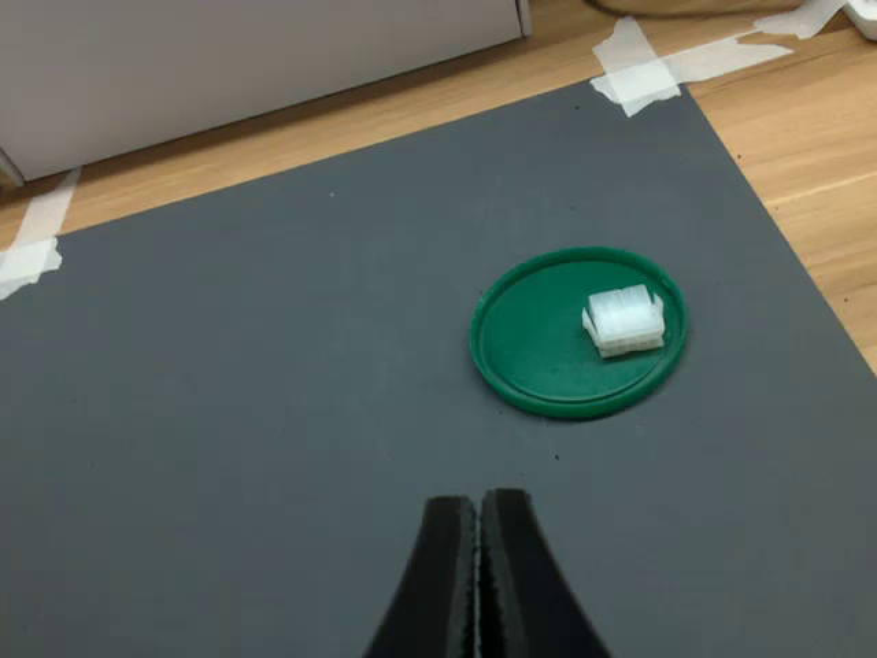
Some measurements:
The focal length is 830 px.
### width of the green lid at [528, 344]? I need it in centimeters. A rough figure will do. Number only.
8

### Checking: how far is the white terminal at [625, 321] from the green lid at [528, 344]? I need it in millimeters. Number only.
40

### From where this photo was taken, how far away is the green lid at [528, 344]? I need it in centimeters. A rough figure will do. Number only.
34

